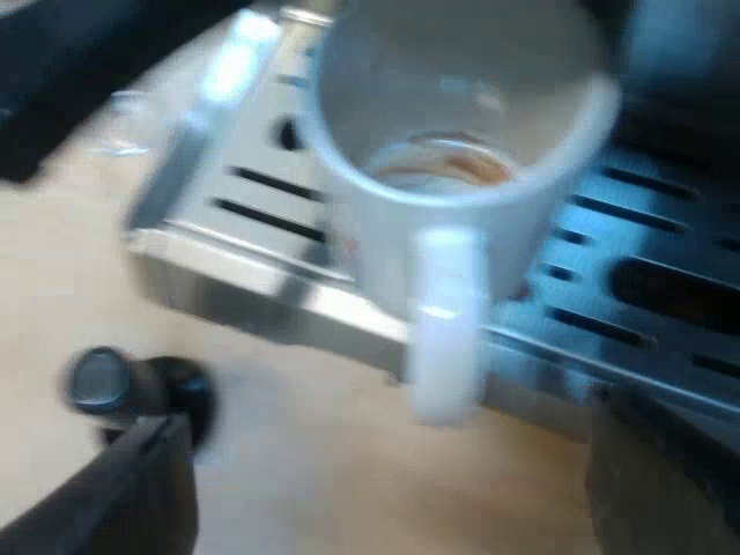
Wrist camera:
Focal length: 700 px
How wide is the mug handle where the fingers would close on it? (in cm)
1.7
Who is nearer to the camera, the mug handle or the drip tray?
mug handle
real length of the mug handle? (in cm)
5.1
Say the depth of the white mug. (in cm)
20.4
